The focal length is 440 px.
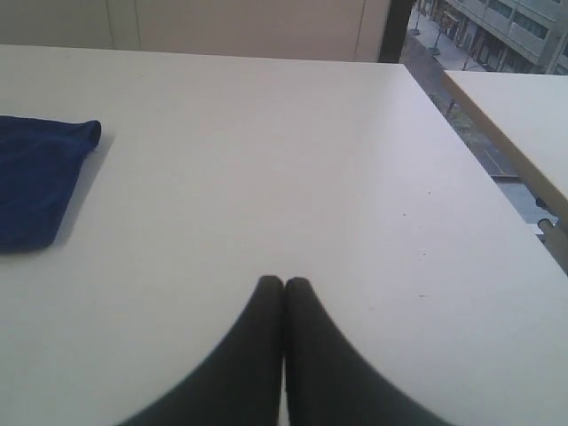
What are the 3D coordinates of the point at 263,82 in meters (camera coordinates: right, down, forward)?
(-0.028, -0.158, 0.621)

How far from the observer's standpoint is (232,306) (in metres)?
0.311

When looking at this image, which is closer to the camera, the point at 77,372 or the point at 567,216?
the point at 77,372

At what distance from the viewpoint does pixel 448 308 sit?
325 millimetres

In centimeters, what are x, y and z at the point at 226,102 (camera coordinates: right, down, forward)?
(-7.2, -11.8, 56.4)

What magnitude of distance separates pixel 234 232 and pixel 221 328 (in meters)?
0.096

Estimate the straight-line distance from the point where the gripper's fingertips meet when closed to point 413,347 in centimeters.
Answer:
20.9

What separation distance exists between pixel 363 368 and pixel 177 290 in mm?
263

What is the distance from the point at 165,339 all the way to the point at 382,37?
3.058 ft

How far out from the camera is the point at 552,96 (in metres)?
0.688

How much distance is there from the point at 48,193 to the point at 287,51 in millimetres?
734

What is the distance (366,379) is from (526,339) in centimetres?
29.2

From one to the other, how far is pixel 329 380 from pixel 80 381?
24.2 cm

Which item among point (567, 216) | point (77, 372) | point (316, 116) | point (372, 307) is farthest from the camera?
point (316, 116)

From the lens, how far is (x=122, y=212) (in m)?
0.381

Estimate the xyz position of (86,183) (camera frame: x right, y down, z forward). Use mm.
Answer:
(-183, -10, 409)

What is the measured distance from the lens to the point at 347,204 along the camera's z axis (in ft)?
1.358

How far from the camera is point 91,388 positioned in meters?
0.258

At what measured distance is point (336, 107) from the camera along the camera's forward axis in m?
0.575

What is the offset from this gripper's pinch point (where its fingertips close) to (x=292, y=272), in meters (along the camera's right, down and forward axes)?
(0.008, 0.029, 0.221)

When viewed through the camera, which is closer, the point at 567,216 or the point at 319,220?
the point at 319,220

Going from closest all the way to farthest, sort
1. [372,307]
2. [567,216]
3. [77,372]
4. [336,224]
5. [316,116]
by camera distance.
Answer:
[77,372]
[372,307]
[336,224]
[567,216]
[316,116]

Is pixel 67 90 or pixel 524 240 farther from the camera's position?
pixel 67 90

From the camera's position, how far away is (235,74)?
636 mm

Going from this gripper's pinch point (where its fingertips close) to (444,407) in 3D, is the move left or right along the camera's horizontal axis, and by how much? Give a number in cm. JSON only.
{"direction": "right", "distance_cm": 9.7}

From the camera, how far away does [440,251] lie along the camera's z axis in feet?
1.224

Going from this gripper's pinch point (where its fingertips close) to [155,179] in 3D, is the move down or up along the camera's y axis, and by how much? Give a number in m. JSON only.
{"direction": "up", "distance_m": 0.046}
